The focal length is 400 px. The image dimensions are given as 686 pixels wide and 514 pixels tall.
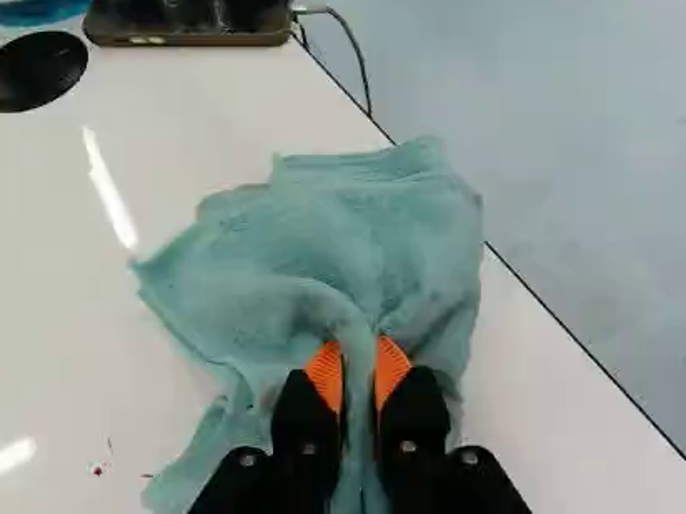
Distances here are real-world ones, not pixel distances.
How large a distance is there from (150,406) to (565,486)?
0.213m

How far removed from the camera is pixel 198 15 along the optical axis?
1.097 ft

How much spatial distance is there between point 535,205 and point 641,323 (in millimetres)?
433

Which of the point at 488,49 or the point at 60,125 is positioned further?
the point at 488,49

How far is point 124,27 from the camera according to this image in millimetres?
331

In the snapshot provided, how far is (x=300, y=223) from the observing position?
6.94 inches

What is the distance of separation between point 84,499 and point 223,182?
0.194 meters

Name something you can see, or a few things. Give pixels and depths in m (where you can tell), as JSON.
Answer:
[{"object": "green towel", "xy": [382, 233], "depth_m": 0.176}, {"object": "cable", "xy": [350, 40]}, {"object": "black disc", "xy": [30, 70], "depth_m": 0.326}, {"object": "dark phone", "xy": [190, 9], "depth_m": 0.338}]

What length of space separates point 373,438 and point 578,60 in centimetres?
176.5

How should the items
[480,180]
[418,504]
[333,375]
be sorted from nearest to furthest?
[418,504]
[333,375]
[480,180]

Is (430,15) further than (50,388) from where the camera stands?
Yes

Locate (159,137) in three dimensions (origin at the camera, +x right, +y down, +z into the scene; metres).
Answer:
(-0.130, -0.084, 0.292)

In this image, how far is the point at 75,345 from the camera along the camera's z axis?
223mm

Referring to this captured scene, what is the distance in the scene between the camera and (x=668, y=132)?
4.278 feet

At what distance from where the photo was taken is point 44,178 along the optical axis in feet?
0.914

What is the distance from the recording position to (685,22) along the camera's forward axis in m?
1.548

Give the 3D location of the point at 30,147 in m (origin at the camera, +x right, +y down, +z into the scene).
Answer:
(-0.221, -0.077, 0.292)

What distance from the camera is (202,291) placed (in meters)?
0.176
